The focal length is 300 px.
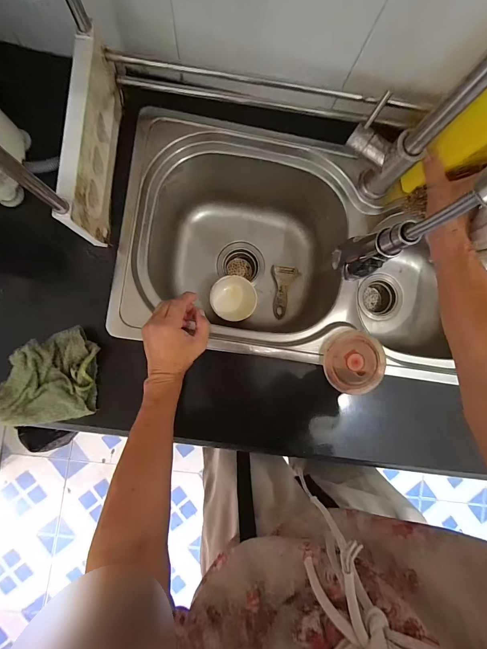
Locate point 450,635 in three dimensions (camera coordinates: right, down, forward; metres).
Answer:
(0.127, 0.190, 0.183)

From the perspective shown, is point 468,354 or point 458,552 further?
point 468,354

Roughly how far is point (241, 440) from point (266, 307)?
463 mm

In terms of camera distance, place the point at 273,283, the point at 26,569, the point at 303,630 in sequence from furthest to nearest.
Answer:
1. the point at 26,569
2. the point at 273,283
3. the point at 303,630

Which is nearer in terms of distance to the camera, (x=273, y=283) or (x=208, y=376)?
(x=273, y=283)

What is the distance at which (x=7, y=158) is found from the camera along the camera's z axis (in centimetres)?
25.9

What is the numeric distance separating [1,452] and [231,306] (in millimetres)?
1257

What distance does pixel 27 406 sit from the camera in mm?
422

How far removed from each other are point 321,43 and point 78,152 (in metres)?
0.394

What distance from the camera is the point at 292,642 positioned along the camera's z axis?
0.644ft

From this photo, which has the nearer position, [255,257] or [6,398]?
[6,398]

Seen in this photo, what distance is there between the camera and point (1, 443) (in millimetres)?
1206

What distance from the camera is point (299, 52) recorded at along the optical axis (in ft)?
1.528

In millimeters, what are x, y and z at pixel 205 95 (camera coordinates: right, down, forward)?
(-64, -388, 505)

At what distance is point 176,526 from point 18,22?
153.8 cm

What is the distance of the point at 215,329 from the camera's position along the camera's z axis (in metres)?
0.511

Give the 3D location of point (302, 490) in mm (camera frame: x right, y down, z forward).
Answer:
(90, 255, 457)

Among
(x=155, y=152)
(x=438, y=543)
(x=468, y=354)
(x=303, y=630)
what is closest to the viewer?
(x=303, y=630)

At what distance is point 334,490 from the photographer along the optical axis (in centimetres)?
49.6

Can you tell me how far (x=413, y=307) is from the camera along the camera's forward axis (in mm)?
718

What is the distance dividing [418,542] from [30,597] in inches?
71.10

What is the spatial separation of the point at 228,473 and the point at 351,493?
0.208 meters

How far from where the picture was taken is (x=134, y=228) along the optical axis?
0.483 meters
